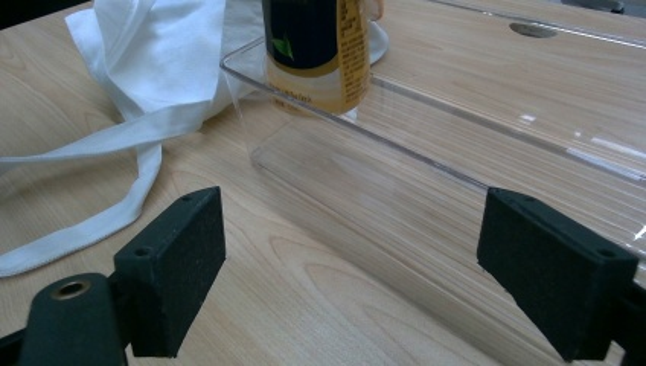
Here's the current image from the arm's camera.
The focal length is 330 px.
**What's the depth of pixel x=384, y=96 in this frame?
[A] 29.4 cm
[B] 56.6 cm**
A

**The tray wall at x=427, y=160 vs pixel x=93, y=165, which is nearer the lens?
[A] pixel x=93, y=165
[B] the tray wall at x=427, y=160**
B

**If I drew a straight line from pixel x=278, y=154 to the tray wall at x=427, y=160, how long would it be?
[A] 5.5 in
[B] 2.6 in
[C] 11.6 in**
A

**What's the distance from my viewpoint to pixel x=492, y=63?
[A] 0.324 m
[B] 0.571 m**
A

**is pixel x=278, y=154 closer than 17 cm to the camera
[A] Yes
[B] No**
B

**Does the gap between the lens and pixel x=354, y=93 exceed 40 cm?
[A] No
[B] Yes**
A

